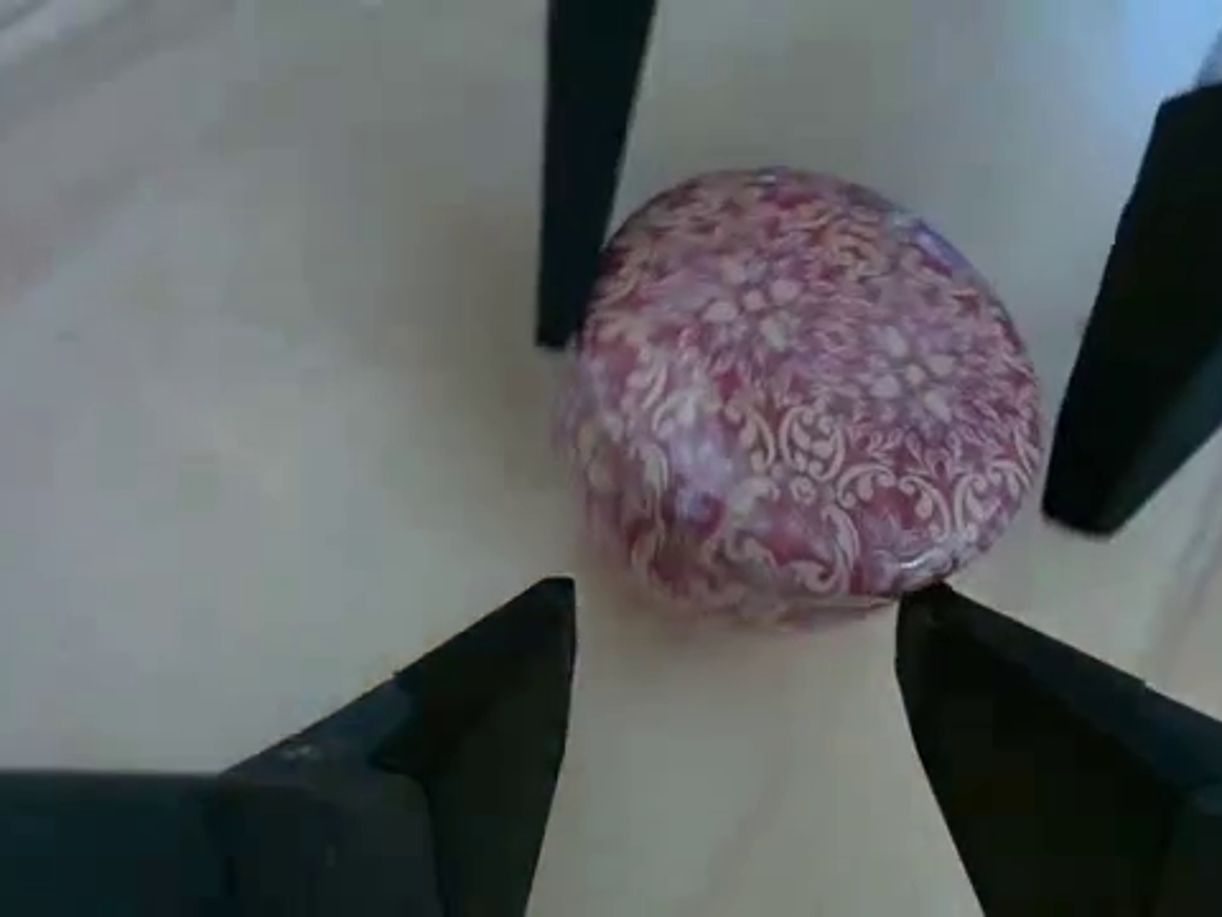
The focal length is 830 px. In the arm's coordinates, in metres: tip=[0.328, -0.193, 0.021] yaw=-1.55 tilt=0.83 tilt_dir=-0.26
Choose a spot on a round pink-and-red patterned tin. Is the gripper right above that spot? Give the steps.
Round pink-and-red patterned tin: at (805, 383)
Going straight down, the gripper lands at: (710, 613)
Offset right in the picture ≈ 0.004 m
Offset up in the picture ≈ 0.023 m
Picture right, in the arm's axes = (cos(yaw), sin(yaw)) = (cos(-1.55), sin(-1.55)) = (0.021, -1.000)
Picture up, in the arm's axes = (-sin(yaw), cos(yaw)) = (1.000, 0.021)
Move = offset right × picture right + offset up × picture up = 0.004 × (0.021, -1.000) + 0.023 × (1.000, 0.021) = (0.023, -0.004) m
Goal = tip + move = (0.328, -0.193) + (0.023, -0.004) = (0.351, -0.197) m
Length of the move = √(0.023² + (-0.004)²) = 0.023 m
Lined up (within 0.02 m)? 0.023 ≥ 0.02, so no
